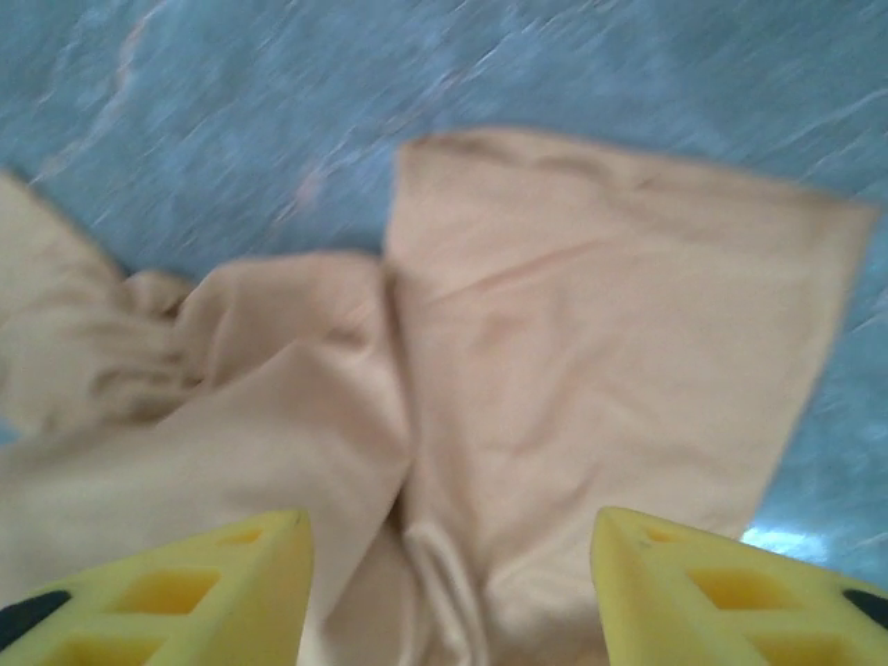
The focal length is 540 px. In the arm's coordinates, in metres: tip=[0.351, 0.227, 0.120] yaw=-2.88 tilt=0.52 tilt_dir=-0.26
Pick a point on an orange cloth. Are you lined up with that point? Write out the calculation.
Orange cloth: at (587, 326)
Where the gripper would land: (586, 379)
Error right in the image ≈ 0.000 m
Error up in the image ≈ 0.018 m
Image right, in the arm's axes = (cos(yaw), sin(yaw)) = (cos(-2.88), sin(-2.88)) = (-0.966, -0.259)
Image up, in the arm's axes = (-sin(yaw), cos(yaw)) = (0.259, -0.966)
Move = error right × image right + error up × image up = 0.000 × (-0.966, -0.259) + 0.018 × (0.259, -0.966) = (0.005, -0.017) m
New position = tip + move = (0.351, 0.227) + (0.005, -0.017) = (0.356, 0.210) m
Distance to move = √(0.005² + (-0.017)²) = 0.018 m
Lined up (within 0.02 m)? 0.018 < 0.02, so yes
